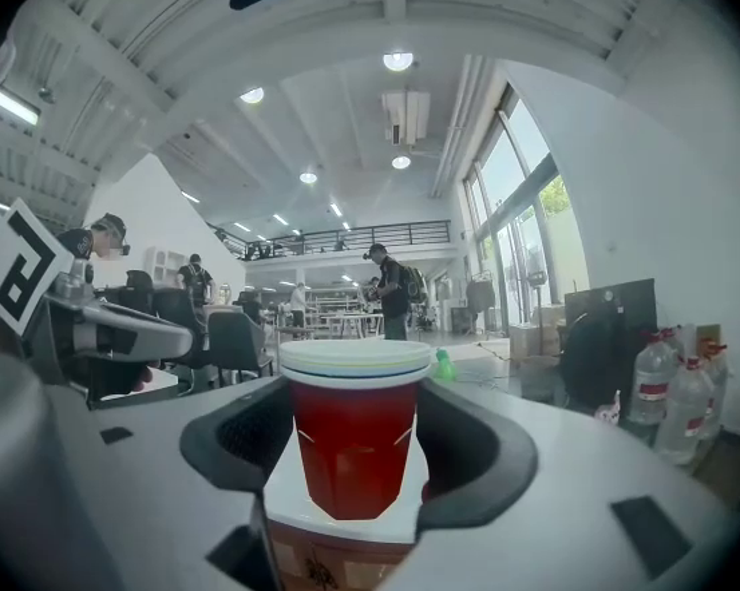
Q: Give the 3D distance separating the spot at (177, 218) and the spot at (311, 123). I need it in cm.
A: About 437.2 centimeters
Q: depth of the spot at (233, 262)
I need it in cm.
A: About 482.1 centimeters
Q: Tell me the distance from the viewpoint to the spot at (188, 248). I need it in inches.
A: About 124.9 inches
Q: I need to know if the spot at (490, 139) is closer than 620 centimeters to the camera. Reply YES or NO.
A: YES
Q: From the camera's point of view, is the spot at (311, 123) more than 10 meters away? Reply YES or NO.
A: NO
